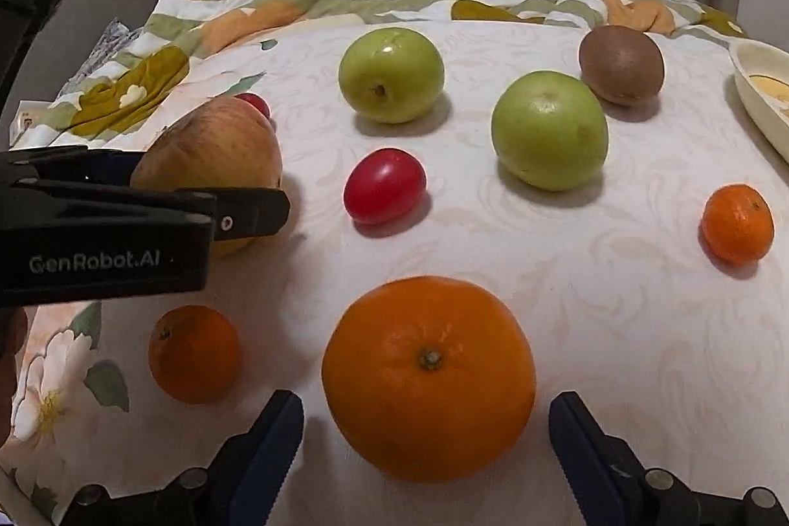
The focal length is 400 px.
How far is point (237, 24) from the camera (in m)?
0.64
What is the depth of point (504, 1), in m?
0.67
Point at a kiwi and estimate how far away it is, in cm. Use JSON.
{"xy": [621, 65], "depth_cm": 16.6}
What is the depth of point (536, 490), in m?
0.11
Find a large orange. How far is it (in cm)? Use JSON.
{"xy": [428, 376], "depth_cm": 8.9}
